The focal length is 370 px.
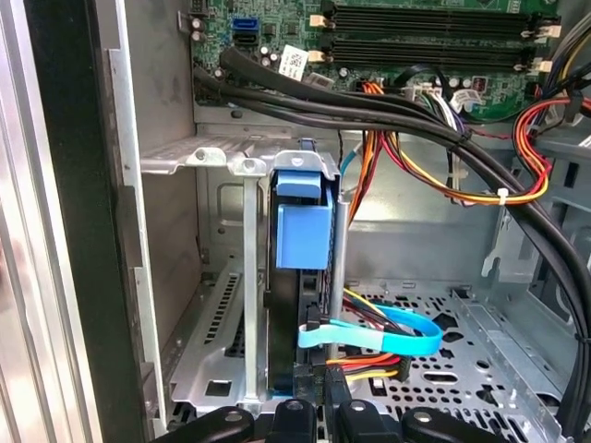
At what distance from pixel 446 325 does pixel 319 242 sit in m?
0.182

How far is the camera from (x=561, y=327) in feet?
0.746

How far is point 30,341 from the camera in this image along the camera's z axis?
0.353 metres

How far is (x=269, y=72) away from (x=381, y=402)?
0.190 metres

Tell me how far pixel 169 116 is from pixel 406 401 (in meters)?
0.221

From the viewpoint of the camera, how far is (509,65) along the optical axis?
9.75 inches

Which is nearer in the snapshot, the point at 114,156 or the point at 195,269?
the point at 114,156

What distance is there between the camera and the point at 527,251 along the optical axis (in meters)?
0.251

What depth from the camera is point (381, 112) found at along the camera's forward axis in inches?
7.88

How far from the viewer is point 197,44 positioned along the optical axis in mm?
248

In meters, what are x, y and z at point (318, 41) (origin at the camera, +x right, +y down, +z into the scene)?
(0.015, -0.125, 0.245)

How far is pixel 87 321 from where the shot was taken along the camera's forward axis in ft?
0.459

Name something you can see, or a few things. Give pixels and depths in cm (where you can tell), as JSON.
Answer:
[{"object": "red-yellow-black power lead", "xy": [369, 365], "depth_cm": 16.6}, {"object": "light-blue data cable", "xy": [379, 340]}, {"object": "disk", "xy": [297, 276], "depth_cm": 15.6}, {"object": "metal drive cage", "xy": [217, 157], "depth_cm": 13.5}]

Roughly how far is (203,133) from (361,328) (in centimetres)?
19.6

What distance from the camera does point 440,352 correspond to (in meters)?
0.248

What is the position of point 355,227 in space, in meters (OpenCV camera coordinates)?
(0.051, 0.002, 0.311)

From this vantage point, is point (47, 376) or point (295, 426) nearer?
point (295, 426)

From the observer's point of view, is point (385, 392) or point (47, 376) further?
point (47, 376)
